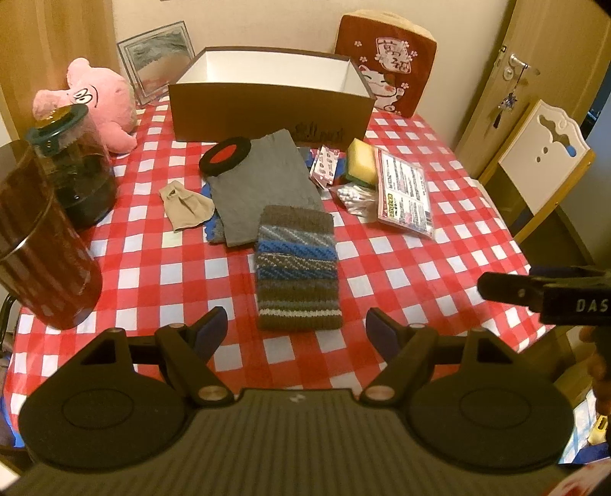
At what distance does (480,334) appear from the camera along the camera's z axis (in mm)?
79

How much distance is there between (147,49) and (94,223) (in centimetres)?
45.1

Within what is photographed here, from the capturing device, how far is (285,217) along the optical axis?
331 mm

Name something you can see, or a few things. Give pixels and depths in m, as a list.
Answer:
- pink plush toy (99, 103): 0.352 m
- striped knitted scarf (298, 267): 0.325 m
- open brown box (267, 111): 0.435 m
- printed plastic pack (407, 191): 0.410 m
- beige sock (187, 202): 0.357 m
- red cat cushion (388, 61): 0.544 m

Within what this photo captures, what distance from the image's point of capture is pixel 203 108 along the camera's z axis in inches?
16.70

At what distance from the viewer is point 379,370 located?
0.900 feet

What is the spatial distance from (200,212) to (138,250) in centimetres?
9.9

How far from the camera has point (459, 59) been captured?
0.776 metres

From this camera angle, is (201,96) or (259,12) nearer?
(201,96)

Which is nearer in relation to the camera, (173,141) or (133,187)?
(133,187)

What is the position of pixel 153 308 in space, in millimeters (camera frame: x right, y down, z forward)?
(-163, 74, 289)

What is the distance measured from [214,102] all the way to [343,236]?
11.80 inches

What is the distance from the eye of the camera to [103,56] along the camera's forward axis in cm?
47.3

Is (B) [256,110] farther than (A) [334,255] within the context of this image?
Yes

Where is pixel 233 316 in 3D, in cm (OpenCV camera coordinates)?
(-7.0, 7.9, 29.9)

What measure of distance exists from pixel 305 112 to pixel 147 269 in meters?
0.341

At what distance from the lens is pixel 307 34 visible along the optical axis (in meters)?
0.670

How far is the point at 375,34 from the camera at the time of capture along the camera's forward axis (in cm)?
50.3
